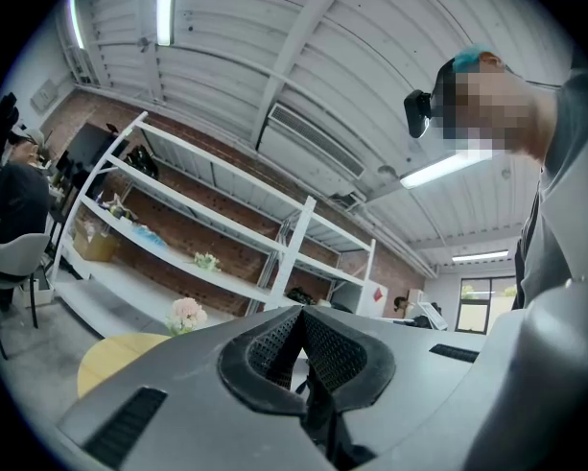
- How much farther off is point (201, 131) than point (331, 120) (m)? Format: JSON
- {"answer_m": 0.26}
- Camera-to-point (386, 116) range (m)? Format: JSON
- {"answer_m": 1.06}
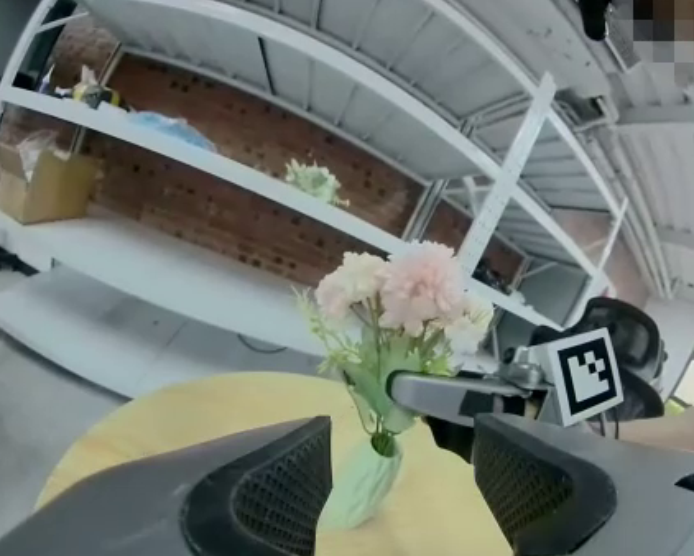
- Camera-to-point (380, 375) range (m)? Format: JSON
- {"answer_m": 0.19}
